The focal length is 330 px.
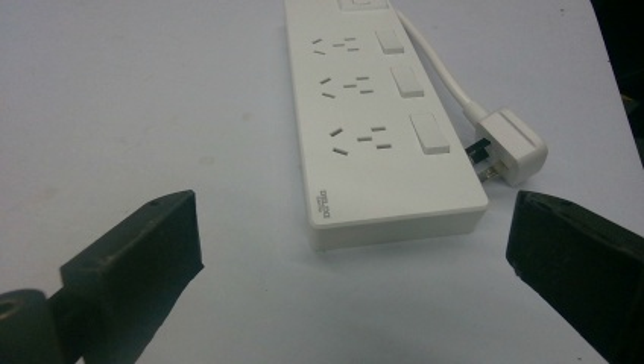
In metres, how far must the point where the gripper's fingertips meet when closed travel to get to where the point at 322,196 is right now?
0.046

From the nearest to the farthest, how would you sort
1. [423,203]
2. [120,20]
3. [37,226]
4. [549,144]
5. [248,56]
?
1. [423,203]
2. [37,226]
3. [549,144]
4. [248,56]
5. [120,20]

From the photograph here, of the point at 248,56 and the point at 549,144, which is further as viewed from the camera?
the point at 248,56

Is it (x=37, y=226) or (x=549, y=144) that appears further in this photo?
(x=549, y=144)

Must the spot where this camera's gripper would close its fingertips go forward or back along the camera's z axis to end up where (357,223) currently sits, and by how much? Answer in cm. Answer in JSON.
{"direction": "forward", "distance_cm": 3.8}

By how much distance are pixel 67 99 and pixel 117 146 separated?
2.68 inches

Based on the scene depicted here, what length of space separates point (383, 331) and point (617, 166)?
17.9 centimetres

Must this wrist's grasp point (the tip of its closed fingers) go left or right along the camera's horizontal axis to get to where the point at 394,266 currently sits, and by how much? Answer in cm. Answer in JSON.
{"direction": "right", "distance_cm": 2.7}

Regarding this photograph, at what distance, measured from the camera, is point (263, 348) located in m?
0.141

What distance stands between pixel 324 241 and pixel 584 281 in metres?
0.105

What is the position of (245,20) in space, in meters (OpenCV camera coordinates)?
(-0.068, -0.145, 0.295)

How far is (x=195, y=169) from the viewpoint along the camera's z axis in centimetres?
19.8

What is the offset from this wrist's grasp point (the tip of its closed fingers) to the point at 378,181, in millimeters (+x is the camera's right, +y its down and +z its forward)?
(19, -7, 50)

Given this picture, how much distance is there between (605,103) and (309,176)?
223mm

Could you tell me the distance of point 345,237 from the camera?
158mm

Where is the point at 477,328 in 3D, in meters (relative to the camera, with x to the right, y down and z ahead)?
(0.070, 0.066, 0.146)

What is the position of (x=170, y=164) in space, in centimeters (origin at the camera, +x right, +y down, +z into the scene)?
(-9.1, -1.0, 19.9)

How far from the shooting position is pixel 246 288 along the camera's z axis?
0.156 m

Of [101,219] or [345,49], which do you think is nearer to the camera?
[101,219]

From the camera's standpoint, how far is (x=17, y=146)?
207 millimetres

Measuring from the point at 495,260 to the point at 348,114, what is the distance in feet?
0.357

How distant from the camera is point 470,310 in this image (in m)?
0.151

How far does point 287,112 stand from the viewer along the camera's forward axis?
8.89 inches

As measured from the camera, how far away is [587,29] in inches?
11.23

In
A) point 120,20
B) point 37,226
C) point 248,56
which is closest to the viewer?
point 37,226

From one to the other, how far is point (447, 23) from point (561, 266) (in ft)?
0.899

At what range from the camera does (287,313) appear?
150 mm
